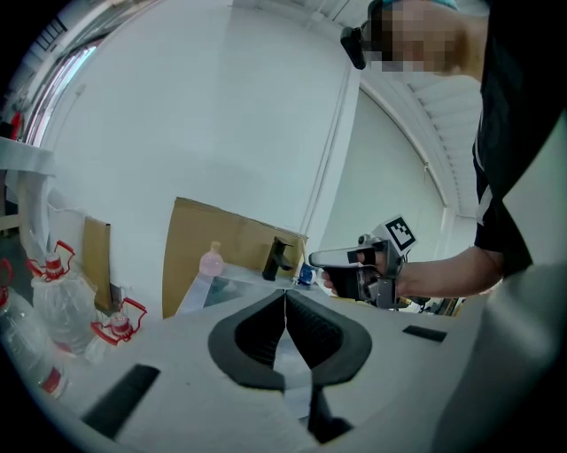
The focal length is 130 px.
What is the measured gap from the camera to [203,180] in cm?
50.9

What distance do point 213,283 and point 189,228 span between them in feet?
0.89

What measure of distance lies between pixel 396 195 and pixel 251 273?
164.1 cm

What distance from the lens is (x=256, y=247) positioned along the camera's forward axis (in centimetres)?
57.6

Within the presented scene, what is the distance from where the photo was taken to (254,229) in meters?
0.57

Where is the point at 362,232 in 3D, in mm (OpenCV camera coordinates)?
(710, 69, 1090)

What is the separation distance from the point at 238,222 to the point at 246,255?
0.484 ft

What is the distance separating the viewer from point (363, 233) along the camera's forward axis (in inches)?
43.21

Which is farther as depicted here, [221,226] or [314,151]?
[314,151]

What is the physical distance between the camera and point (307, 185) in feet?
2.15

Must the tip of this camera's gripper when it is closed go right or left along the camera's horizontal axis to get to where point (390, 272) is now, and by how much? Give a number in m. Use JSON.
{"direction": "right", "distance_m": 0.157}

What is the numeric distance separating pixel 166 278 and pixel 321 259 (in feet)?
2.21

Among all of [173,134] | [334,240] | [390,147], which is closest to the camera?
[173,134]

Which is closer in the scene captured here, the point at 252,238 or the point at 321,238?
the point at 252,238

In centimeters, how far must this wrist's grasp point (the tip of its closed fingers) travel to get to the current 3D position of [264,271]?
43.9

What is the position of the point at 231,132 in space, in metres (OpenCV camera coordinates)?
(-0.236, -0.423, 0.516)

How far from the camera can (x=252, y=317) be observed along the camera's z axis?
0.07 m

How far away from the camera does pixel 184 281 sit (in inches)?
19.36

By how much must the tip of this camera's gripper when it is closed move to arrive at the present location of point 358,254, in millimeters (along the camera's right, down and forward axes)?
(113, -5, 86)

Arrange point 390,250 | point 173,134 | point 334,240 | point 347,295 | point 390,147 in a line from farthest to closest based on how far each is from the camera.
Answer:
point 390,147
point 334,240
point 173,134
point 347,295
point 390,250

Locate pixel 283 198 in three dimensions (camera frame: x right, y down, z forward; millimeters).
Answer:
(3, -124, 626)

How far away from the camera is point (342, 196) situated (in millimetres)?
968

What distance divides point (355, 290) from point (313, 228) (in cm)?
46.9

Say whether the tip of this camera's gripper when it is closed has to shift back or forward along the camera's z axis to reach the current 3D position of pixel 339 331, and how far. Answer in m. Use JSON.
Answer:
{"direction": "back", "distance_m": 0.058}

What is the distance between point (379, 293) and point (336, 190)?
0.61 metres

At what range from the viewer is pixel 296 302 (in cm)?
8.7

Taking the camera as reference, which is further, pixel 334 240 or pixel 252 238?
pixel 334 240
